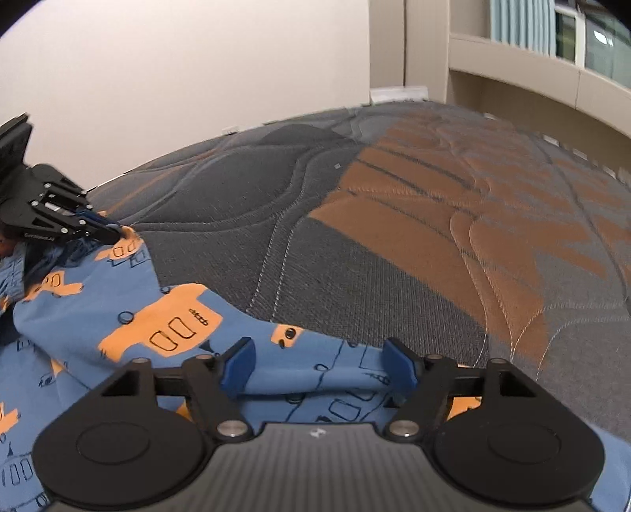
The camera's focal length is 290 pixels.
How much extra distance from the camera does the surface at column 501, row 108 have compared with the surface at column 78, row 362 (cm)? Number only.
112.4
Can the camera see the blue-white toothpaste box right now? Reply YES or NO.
NO
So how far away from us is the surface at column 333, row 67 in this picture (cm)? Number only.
131.9
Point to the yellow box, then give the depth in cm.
Not in frame
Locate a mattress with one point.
column 394, row 236
